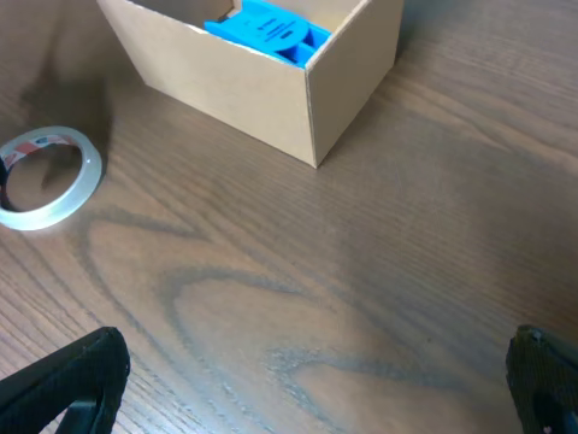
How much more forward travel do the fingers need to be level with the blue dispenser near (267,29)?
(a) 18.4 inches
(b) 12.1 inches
(b)
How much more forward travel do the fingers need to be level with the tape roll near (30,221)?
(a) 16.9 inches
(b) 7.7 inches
(b)
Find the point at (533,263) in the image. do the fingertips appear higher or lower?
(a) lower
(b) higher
(a)
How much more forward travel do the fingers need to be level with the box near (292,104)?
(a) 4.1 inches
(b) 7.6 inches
(b)
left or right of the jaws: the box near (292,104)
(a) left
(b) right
(a)
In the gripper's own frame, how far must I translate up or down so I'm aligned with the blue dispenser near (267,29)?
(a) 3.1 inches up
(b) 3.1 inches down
(a)
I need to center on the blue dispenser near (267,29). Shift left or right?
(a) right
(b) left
(b)
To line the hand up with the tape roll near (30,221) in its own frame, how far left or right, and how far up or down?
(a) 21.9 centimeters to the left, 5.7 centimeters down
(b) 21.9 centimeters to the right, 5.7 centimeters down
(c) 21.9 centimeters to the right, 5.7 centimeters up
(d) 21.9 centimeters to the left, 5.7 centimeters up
(a)
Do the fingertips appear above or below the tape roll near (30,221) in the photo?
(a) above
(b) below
(b)
